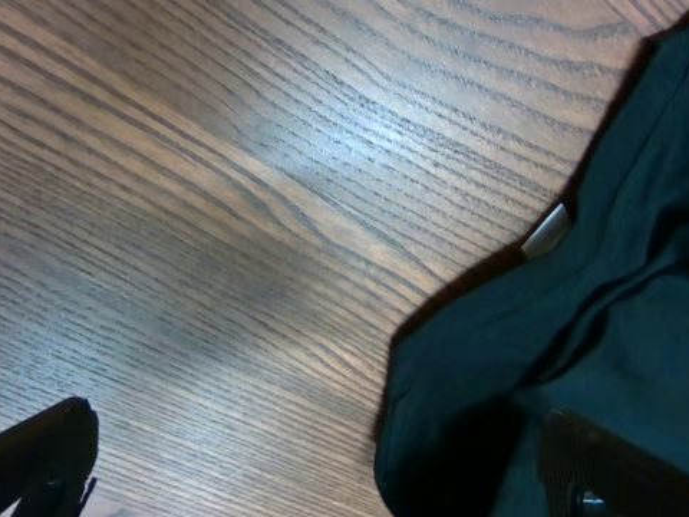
Can you measure the small white label at (547, 230) to the dark cloth at (635, 287), in meters?

0.057

Find the depth of point (353, 345). I need it in meters.

0.203

How far from the camera would you say point (270, 134) is, in meters?

0.170

ok so point (81, 391) and the small white label at (547, 230), which one is further away from the camera in this shot

small white label at (547, 230)

Compute the depth of the dark cloth at (635, 287) in camera coordinates. I need it in meters.

0.224

In this picture, how far from the camera is point (322, 250), in meters?

0.187

